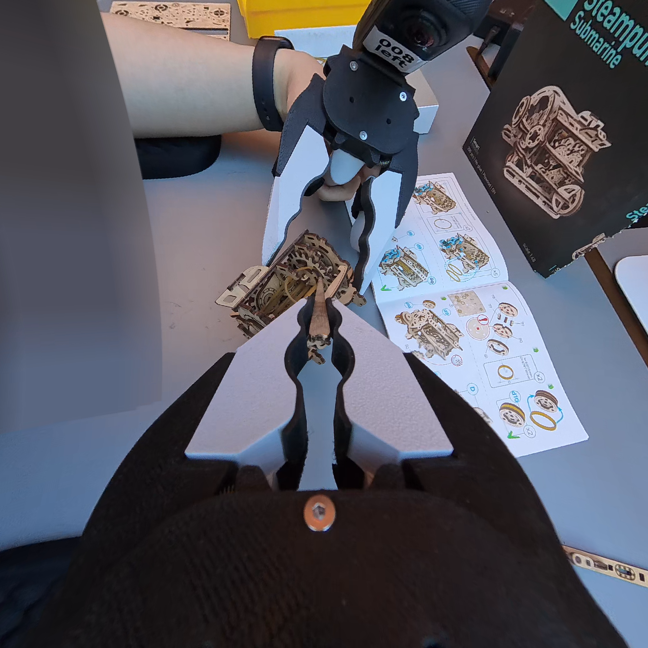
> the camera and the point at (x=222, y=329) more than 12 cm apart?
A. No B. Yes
B
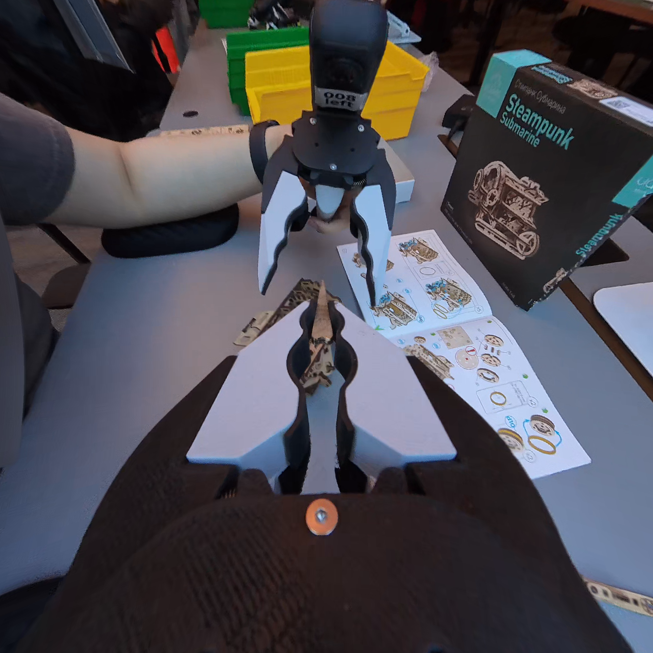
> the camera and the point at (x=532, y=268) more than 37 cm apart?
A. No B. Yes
A
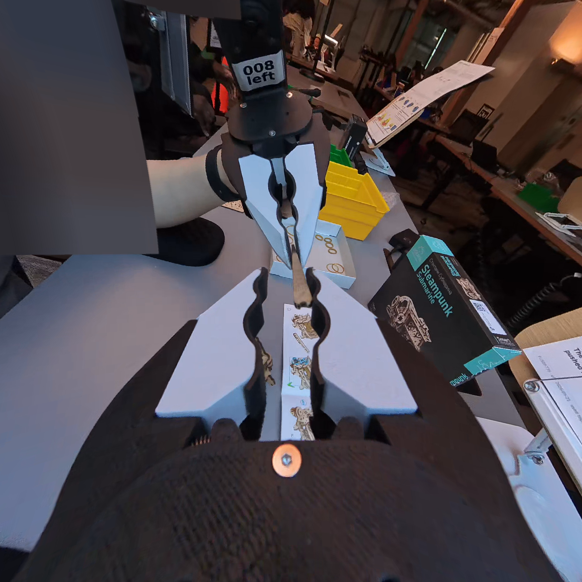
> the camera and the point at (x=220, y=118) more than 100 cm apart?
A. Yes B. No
A
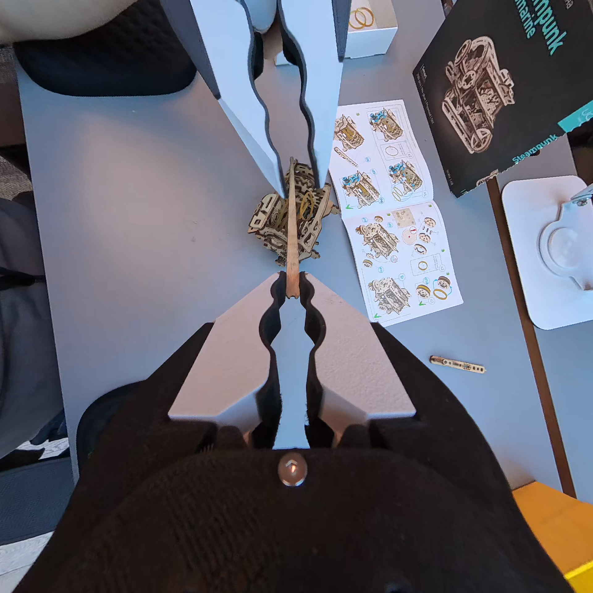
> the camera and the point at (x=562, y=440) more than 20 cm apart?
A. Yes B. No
A
